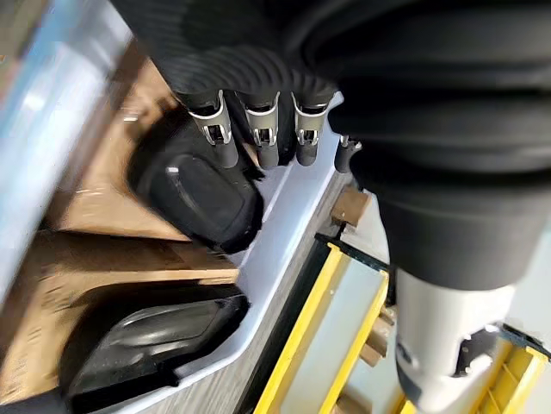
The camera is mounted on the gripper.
> Give me the range from the camera to the spot at [58, 307]. Report lengths in centimeters. Round it.
18 centimetres
> What is the distance between the camera and the spot at [255, 84]? Report lengths in centimeters. Round it.
9 centimetres
> Estimate depth: the spot at [269, 115]. Report lengths in centimeters. Round it.
14 centimetres
> depth check: the spot at [117, 232] beyond the spot at [215, 25]?
yes
> If I'm looking through this camera, how far away is the spot at [498, 228]? Report lengths in centimeters. Round it.
5 centimetres
> What's the spatial distance between the spot at [215, 25] and the spot at [269, 115]? Report lengths in centimeters. Round it.
7 centimetres
> What's the range from the camera to the spot at [263, 262]? Report lengths in centimeters. Round it.
41 centimetres
